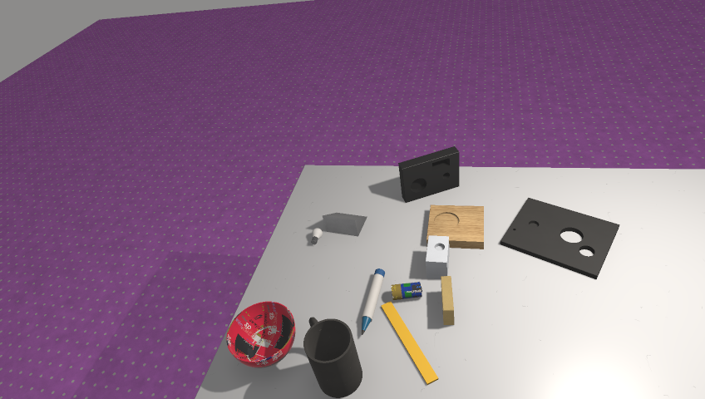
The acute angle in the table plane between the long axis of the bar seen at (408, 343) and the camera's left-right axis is 67 deg.
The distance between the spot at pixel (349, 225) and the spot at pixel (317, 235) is 69 mm.
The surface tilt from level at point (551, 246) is 0 deg.
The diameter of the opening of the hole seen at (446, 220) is 48 mm.
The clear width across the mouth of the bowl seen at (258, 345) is 105 mm.
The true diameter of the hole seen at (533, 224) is 18 mm.
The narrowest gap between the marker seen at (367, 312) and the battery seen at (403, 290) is 19 mm.
